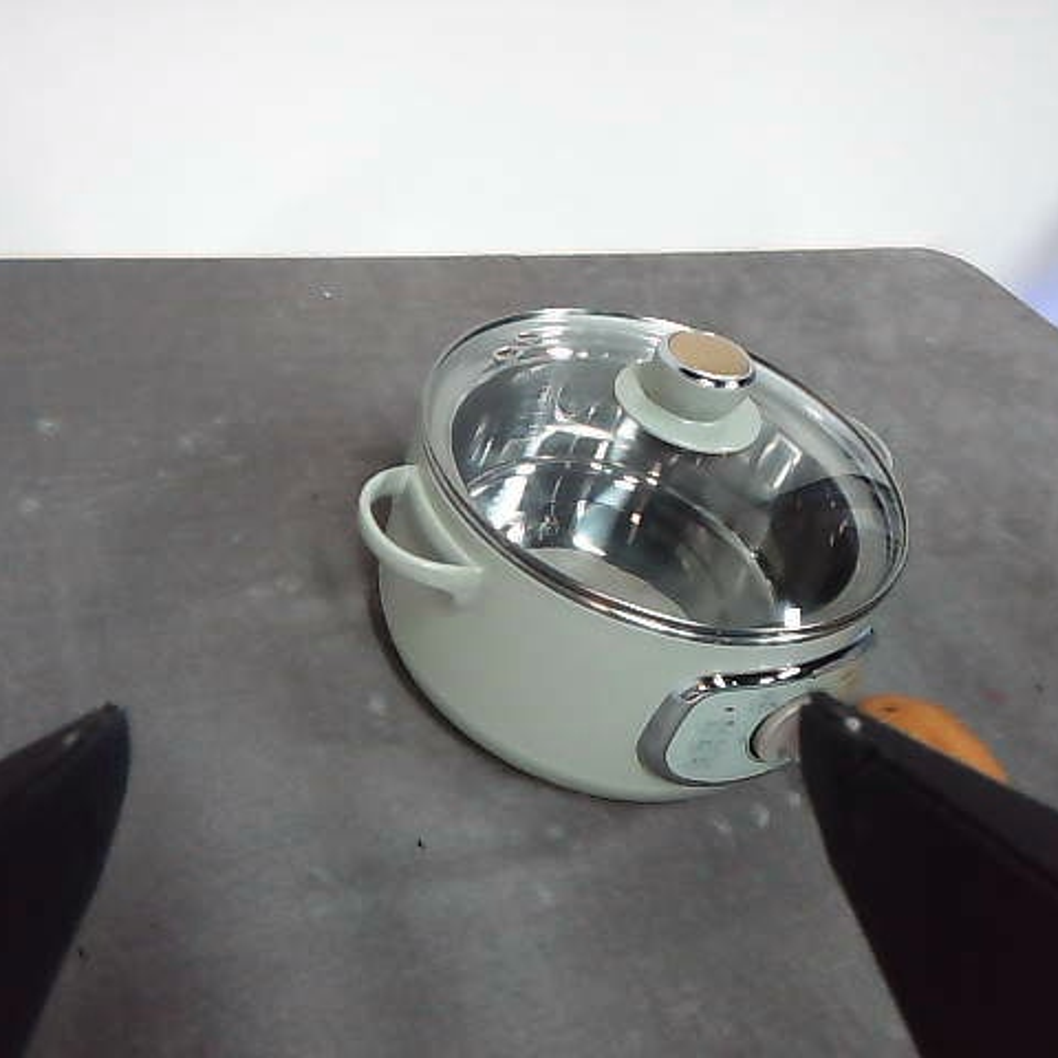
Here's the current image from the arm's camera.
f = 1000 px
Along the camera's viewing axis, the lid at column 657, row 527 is 57 cm out.
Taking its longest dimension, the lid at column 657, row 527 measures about 24 cm.
